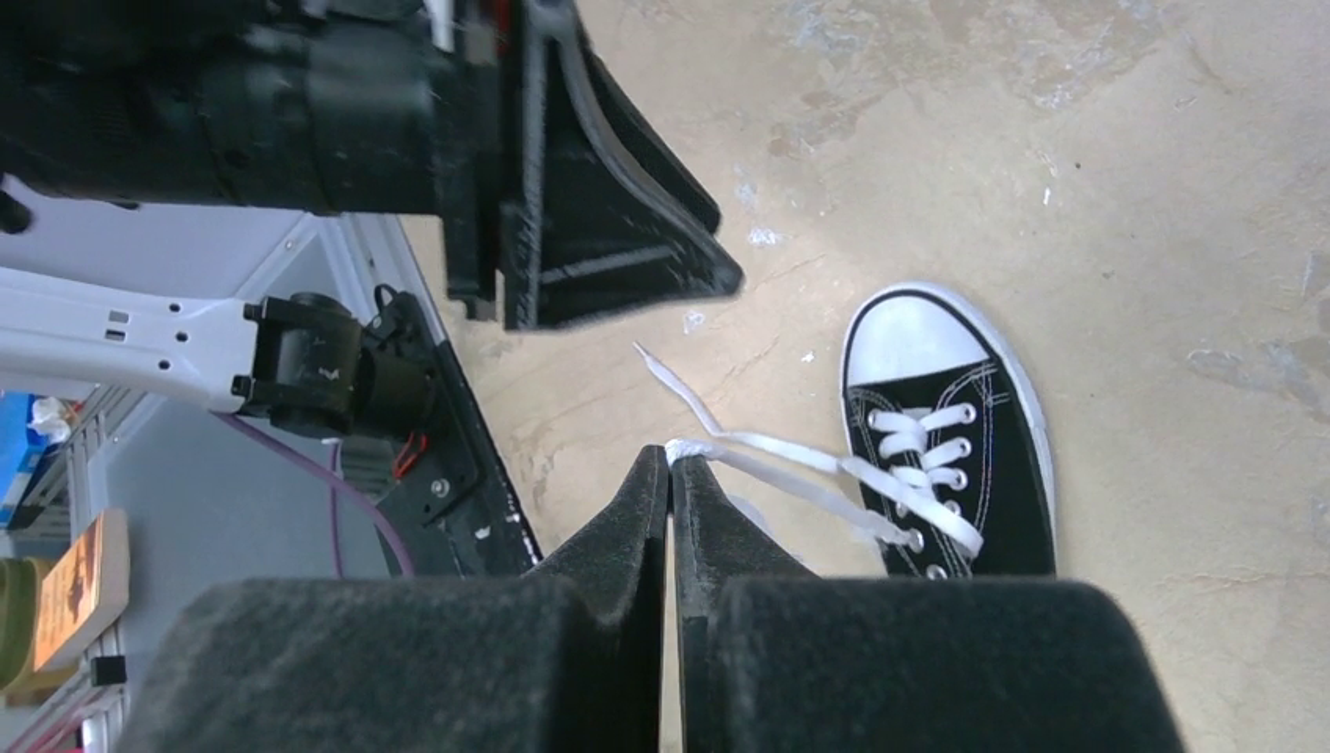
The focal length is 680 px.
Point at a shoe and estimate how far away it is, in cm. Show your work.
Location: (940, 403)
Endpoints: (851, 449), (1043, 419)
Size in pixels = √((1043 − 851)² + (449 − 419)²) = 194 px
Real size ≈ 9.0 cm
Distance from the camera = focal length × real size / size in pixels = 680 × 9.0 / 194 = 31.5 cm
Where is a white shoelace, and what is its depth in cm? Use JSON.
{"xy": [902, 485], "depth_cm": 32.1}
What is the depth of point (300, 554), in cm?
58.5
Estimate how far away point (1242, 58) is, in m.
0.33
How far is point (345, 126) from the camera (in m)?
0.18
